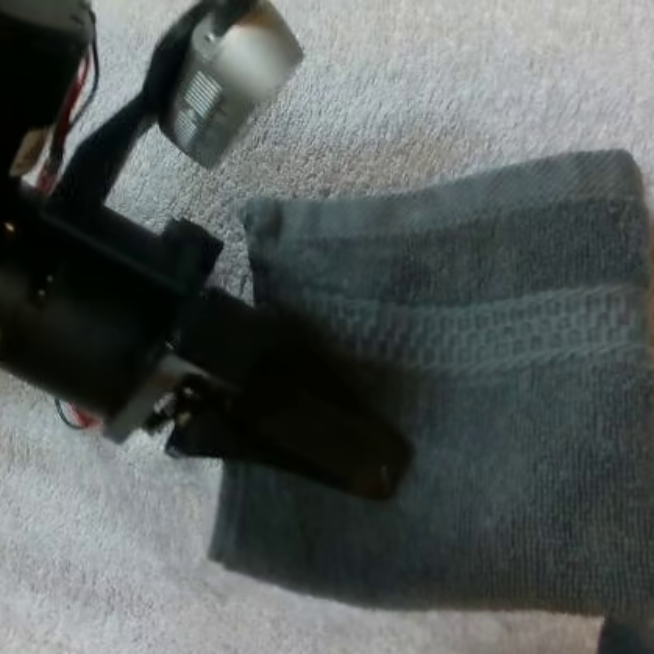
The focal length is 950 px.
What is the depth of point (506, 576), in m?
0.329
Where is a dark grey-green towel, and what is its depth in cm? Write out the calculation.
Pixel: (486, 297)
Opposite edges: (440, 186), (440, 606)
Span in pixels = 606 - 186 = 420 px
Physical span ~ 16.4 cm
Depth = focal length * physical span / span in pixels = 950 * 16.4 / 420 = 37.1 cm
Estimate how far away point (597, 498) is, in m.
0.324
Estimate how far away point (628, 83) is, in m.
0.357
